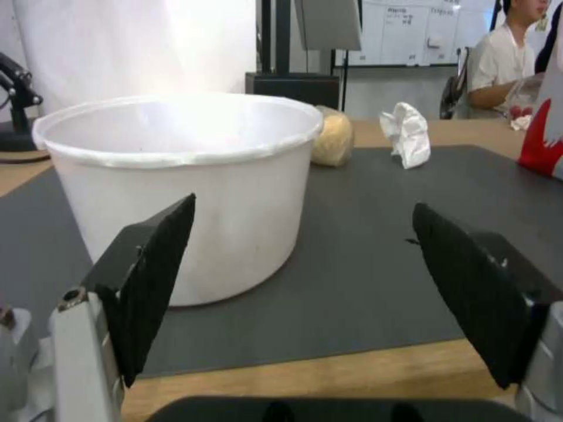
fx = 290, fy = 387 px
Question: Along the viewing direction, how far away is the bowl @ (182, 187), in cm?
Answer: Somewhere near 15.4 cm.

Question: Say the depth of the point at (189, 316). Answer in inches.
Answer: Depth: 7.7 in.

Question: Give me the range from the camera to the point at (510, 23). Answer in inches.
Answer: That's 71.3 in.

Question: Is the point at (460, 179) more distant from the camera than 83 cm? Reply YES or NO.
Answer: NO

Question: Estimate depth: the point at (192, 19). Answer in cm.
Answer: 69.0 cm from the camera.

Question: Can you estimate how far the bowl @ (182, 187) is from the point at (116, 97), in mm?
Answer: Best guess: 704 mm.

